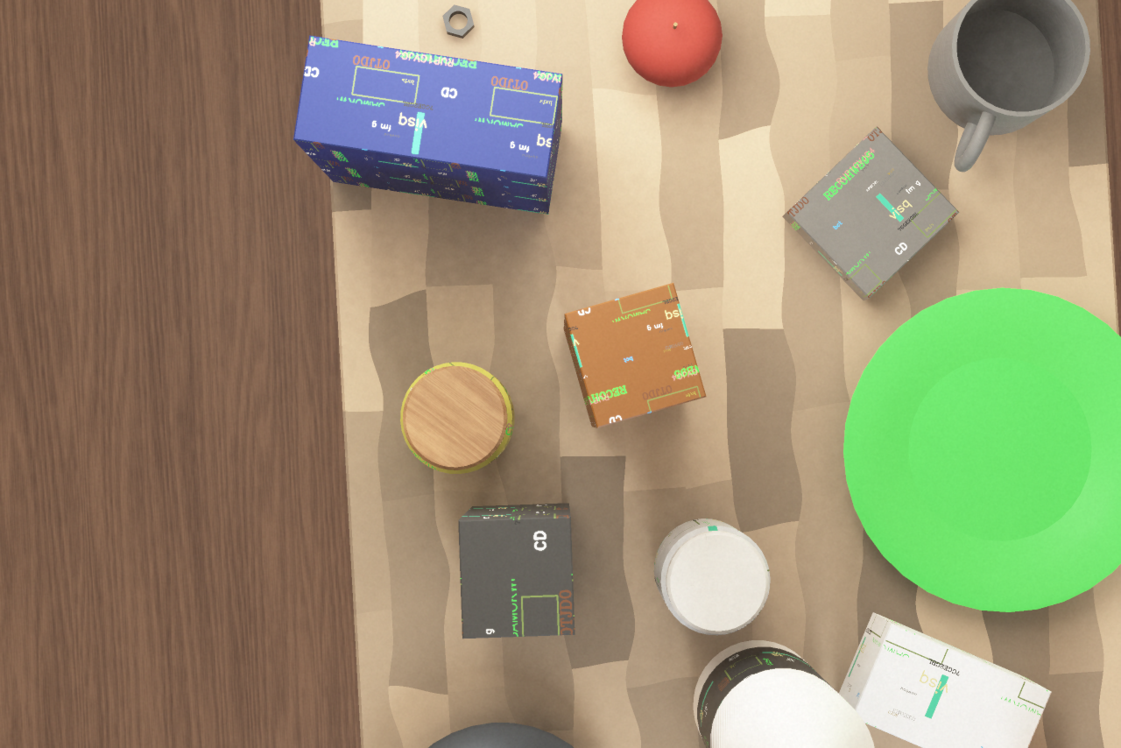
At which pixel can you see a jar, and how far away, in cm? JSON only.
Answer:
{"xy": [457, 418], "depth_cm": 127.4}

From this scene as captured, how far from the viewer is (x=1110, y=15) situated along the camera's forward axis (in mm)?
2020

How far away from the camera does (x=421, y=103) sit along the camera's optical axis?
1168 mm

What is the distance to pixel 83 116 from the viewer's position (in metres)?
2.016

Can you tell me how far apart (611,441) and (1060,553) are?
1.026 ft

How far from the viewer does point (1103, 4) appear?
202.0 centimetres

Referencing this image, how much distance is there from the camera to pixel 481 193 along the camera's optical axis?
1304mm

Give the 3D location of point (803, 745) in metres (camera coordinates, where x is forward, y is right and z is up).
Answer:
(1.089, 0.132, -0.201)

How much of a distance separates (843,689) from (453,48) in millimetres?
511

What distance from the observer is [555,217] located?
1377 mm

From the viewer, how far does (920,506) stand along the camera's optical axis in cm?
136.7

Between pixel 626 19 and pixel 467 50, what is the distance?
116mm

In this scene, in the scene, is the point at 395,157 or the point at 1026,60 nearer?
the point at 395,157

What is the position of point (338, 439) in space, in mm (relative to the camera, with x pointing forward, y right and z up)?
(2009, -222, -65)

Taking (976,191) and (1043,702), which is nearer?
(1043,702)

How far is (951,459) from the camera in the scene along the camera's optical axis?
1370mm

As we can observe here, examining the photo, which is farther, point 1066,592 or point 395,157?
point 1066,592

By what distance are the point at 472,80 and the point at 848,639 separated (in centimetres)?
47.5
